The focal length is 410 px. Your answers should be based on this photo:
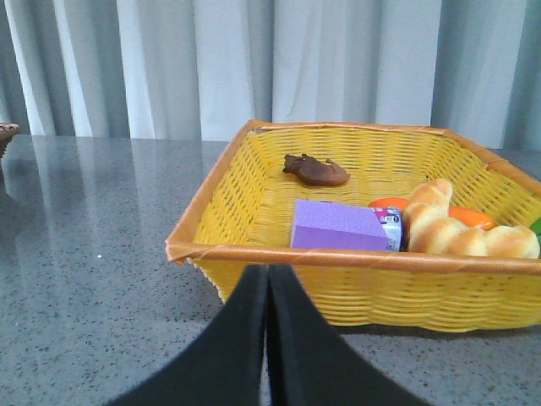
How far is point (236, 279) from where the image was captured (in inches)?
10.07

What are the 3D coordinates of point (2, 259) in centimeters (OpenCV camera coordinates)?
(-24.9, 5.9, 38.2)

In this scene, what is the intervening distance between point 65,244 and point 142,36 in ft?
1.43

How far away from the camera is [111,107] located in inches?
31.89

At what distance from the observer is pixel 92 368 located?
0.855 ft

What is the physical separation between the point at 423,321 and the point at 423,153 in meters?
0.34

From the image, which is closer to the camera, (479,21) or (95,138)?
(479,21)

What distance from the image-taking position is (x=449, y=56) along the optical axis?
2.155 ft

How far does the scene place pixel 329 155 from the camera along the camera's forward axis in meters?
0.59

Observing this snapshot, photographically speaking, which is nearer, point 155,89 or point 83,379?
point 83,379

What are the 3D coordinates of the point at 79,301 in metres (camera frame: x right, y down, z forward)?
(-0.151, 0.083, 0.324)

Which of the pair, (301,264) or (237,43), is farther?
(237,43)

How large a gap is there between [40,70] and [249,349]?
0.88 m

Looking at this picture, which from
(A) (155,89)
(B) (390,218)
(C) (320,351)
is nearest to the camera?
(C) (320,351)

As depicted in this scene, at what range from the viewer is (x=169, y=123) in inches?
31.13

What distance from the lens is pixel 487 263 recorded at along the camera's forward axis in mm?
229

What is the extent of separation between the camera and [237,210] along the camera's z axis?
0.40 meters

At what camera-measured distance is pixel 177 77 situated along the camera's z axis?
0.76m

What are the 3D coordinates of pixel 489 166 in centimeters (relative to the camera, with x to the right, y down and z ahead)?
(21.6, -2.8, 41.7)

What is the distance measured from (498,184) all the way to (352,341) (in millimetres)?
225

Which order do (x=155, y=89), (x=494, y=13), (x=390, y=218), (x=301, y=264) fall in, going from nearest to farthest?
1. (x=301, y=264)
2. (x=390, y=218)
3. (x=494, y=13)
4. (x=155, y=89)

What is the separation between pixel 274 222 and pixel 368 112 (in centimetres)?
36.3

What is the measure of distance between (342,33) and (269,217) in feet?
1.19
